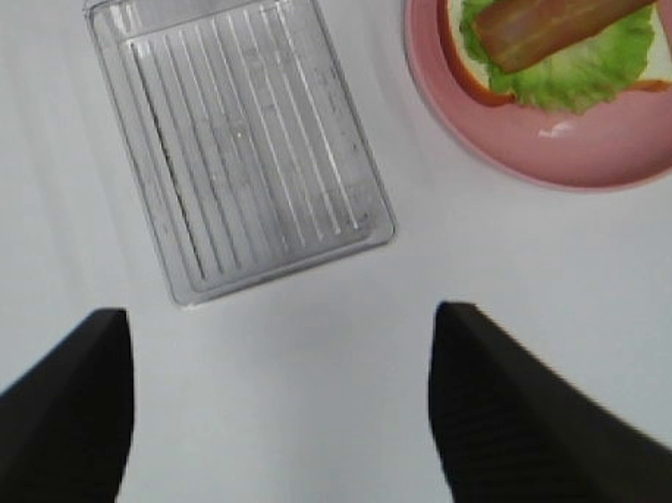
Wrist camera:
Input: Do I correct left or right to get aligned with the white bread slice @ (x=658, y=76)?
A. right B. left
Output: A
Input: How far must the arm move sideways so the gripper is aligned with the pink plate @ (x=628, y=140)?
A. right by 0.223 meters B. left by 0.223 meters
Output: A
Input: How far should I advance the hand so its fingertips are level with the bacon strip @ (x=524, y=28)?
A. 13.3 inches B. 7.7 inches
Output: A
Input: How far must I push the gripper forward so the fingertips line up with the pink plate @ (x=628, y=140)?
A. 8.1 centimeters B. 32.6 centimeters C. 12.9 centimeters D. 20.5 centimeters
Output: B
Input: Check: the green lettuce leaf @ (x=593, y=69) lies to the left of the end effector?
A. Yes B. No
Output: B
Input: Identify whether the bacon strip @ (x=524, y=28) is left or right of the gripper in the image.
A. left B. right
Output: B
